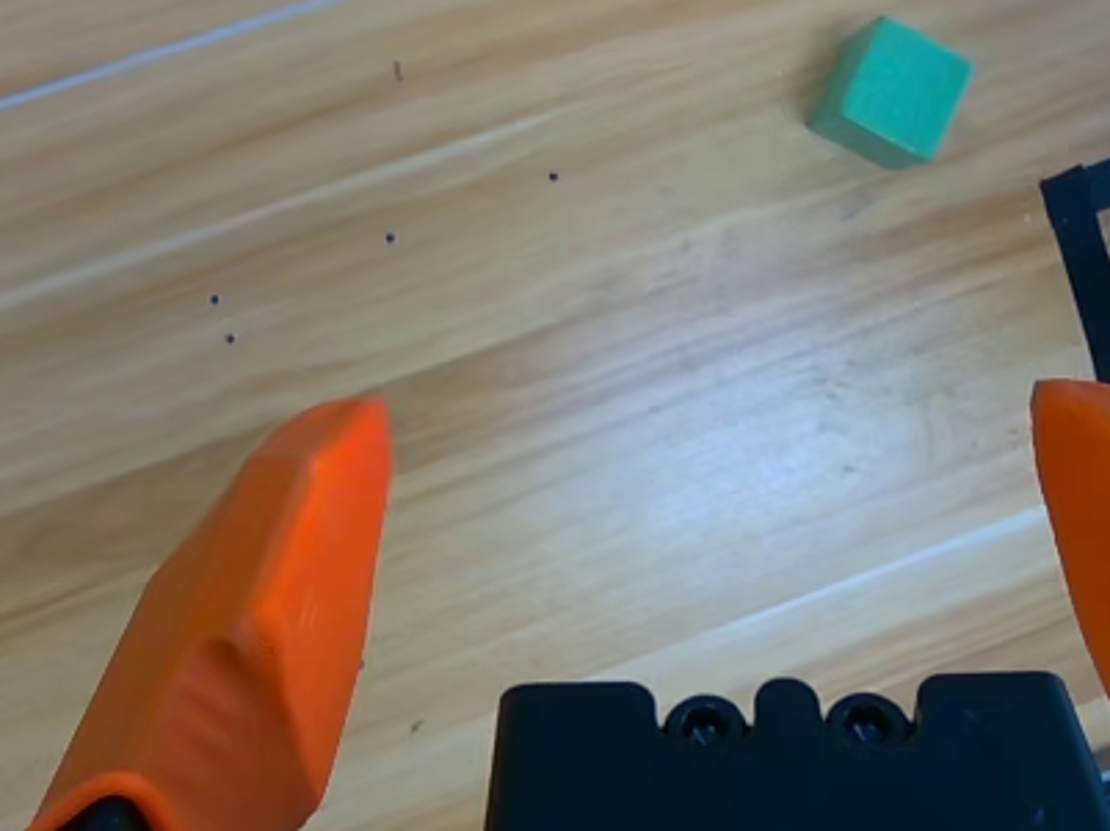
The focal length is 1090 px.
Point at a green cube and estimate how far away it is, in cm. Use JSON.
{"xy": [887, 89], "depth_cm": 39.4}
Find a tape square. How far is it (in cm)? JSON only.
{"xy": [1089, 249], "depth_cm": 45.2}
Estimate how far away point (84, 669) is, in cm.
41.5
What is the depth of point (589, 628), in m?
0.440
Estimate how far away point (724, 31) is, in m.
0.425
